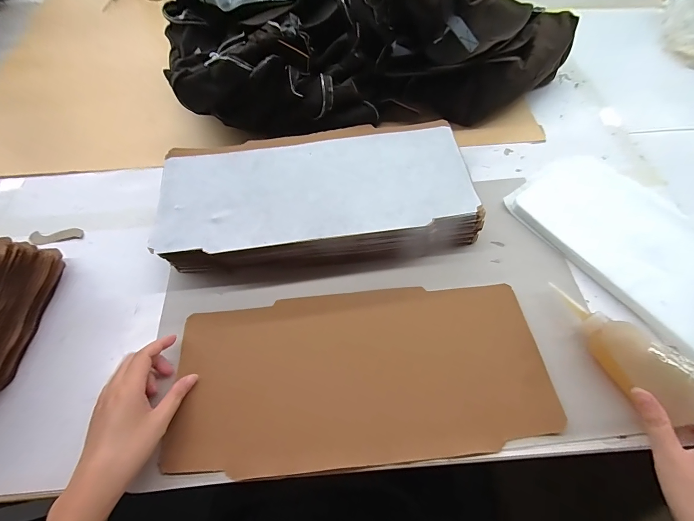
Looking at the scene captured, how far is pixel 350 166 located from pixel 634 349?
1.269 ft

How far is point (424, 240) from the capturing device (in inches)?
16.25

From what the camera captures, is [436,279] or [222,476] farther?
[436,279]

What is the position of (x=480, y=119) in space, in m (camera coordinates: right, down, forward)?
(0.235, -0.247, 0.541)

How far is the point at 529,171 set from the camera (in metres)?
0.502

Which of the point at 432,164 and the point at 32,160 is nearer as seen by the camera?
the point at 432,164

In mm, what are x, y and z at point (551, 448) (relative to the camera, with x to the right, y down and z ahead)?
(215, 197, 324)

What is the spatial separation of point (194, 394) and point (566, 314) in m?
0.449

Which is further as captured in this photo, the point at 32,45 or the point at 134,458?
the point at 32,45

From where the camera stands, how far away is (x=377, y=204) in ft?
1.344

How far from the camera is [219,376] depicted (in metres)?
0.365

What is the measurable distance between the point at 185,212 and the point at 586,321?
51.7 centimetres

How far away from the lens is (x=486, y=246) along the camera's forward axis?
1.455 ft

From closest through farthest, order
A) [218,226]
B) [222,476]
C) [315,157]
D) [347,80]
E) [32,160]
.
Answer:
[222,476] < [218,226] < [315,157] < [347,80] < [32,160]

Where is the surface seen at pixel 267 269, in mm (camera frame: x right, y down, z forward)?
(-109, 12, 426)

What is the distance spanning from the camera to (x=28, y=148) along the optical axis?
2.152 ft

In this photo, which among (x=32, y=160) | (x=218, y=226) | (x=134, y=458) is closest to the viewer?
(x=134, y=458)

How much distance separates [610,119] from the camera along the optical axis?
55.1cm

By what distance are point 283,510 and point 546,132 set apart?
72.7 cm

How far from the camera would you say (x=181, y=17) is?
0.514 metres

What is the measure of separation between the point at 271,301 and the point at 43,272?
0.958 ft

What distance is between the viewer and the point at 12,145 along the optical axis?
25.08 inches

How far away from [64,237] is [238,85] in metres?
0.343
